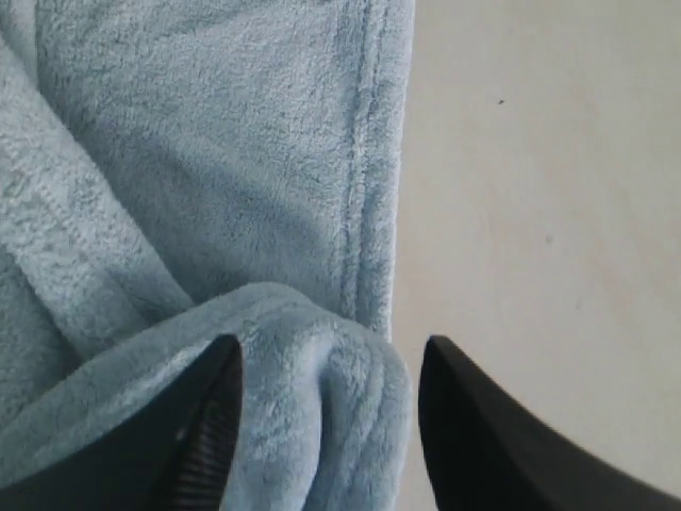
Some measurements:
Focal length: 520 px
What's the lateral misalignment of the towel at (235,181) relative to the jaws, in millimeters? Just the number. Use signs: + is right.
-43
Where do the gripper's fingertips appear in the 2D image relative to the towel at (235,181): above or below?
below
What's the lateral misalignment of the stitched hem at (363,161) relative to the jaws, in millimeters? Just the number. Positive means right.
+14
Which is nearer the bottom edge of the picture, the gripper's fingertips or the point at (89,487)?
the point at (89,487)
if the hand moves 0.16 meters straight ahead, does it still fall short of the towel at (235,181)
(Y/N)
N
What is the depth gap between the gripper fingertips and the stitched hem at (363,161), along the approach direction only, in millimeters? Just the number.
142
